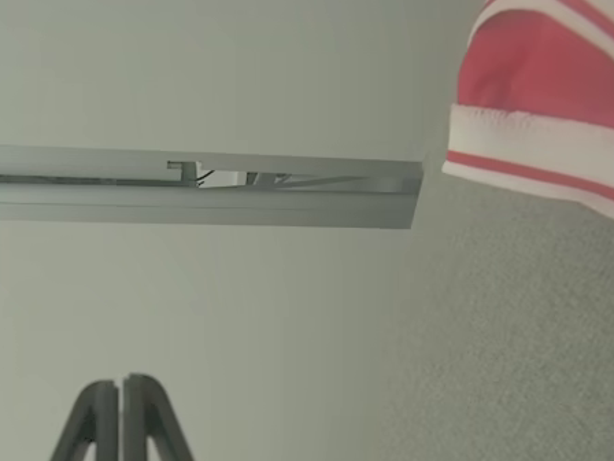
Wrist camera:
Q1. In this picture, how far from the camera is the surface at x=192, y=89 in cm? Round it.
A1. 68 cm

Q2. Along the viewing direction, how far away is the surface at x=325, y=48 in cm? Round it.
A2. 69 cm

Q3. Depth comparison between the surface at x=106, y=15 and the surface at x=476, y=157: which is farther?
A3. the surface at x=106, y=15

Q4. I'd like the distance from the camera to the surface at x=328, y=335. In cm, please. Round it.
A4. 79 cm

Q5. Let me know the depth of the surface at x=344, y=426. In cm, please. Round it.
A5. 84 cm

